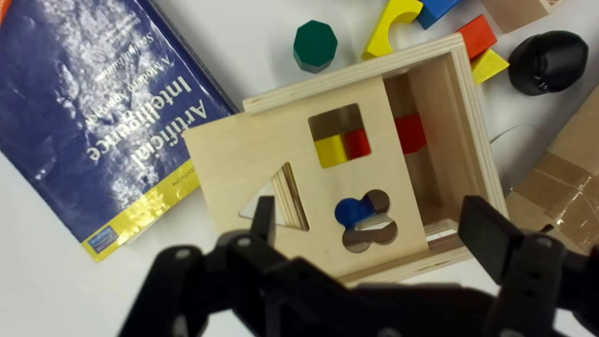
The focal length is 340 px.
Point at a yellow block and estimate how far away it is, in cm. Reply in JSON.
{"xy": [489, 64], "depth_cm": 32.5}
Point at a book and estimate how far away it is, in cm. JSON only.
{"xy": [109, 85], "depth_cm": 29.9}
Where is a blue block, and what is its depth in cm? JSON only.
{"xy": [429, 14], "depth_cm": 32.2}
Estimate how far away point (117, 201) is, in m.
0.31
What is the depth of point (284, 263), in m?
0.10
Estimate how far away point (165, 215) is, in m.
0.36
